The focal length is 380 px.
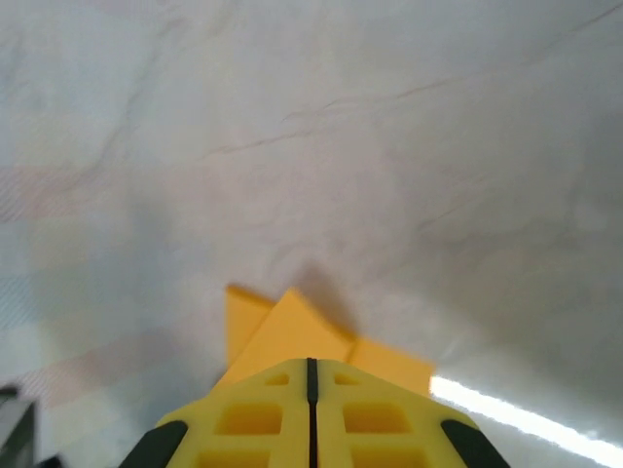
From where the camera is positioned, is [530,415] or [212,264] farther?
[212,264]

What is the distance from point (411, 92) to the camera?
0.334 feet

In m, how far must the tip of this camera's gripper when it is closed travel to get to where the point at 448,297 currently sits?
0.043

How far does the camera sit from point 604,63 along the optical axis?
0.250ft

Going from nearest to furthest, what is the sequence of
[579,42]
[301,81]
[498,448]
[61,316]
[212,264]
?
[579,42] → [498,448] → [301,81] → [212,264] → [61,316]

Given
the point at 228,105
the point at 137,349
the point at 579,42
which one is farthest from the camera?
the point at 137,349

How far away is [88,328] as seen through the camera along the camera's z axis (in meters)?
0.288

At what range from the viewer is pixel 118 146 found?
0.212m

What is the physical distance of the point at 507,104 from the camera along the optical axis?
0.088 metres

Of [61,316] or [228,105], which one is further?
[61,316]

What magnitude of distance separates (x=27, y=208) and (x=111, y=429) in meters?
0.206

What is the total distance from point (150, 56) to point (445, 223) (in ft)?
0.514

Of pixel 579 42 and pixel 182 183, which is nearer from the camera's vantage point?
pixel 579 42

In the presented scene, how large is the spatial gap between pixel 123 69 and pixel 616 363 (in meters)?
0.228

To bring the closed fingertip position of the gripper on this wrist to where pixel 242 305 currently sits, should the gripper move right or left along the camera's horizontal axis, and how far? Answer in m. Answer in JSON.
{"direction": "left", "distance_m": 0.029}

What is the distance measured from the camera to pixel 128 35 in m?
0.187

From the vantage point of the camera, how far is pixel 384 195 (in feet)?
0.368

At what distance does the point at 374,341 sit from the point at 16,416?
14.2 centimetres

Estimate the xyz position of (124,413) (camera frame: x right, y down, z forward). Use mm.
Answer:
(-129, 126, 268)

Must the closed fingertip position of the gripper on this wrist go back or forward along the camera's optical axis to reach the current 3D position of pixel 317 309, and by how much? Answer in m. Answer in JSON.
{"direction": "forward", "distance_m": 0.043}

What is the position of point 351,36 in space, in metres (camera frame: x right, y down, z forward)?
(0.013, -0.058, 0.111)

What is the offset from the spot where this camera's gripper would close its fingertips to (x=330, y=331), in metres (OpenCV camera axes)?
(0.007, -0.002, 0.040)

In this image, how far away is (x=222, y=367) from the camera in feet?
0.591

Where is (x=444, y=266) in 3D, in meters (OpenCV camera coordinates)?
(0.037, 0.008, 0.104)

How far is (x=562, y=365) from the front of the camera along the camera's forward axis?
8.9cm

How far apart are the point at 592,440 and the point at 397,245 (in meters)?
0.064

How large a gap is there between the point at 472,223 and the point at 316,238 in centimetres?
5.2
